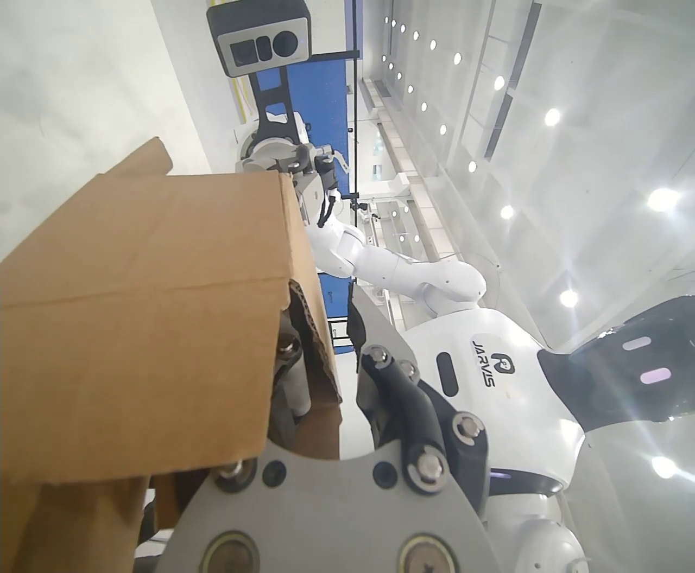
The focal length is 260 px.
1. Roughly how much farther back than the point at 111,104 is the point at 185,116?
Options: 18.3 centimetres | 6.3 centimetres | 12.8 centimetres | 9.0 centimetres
18.3 centimetres
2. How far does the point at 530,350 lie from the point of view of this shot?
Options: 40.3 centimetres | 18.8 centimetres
40.3 centimetres
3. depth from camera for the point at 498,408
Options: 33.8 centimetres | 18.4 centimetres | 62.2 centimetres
33.8 centimetres
